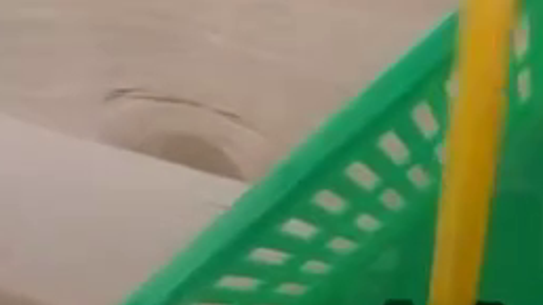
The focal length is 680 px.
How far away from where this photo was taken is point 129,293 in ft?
0.552

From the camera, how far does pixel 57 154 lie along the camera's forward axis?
17.9 cm

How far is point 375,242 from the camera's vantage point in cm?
15.5

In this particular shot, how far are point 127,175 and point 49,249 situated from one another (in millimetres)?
27

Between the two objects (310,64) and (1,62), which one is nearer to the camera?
(310,64)

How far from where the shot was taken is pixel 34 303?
0.176 metres

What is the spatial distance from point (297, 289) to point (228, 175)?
31mm

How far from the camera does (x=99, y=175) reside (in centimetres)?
17.5

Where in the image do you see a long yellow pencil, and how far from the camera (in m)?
(472, 144), 0.102 m

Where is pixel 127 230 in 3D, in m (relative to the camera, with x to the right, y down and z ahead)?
(-0.034, 0.019, 0.171)

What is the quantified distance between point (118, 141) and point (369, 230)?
6.5 centimetres

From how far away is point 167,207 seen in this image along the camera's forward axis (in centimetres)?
16.9

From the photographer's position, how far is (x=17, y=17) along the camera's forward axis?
186mm

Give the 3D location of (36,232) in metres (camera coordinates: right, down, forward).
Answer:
(-0.057, 0.020, 0.178)

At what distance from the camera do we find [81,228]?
17.5 centimetres

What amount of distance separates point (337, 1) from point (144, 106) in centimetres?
5.3
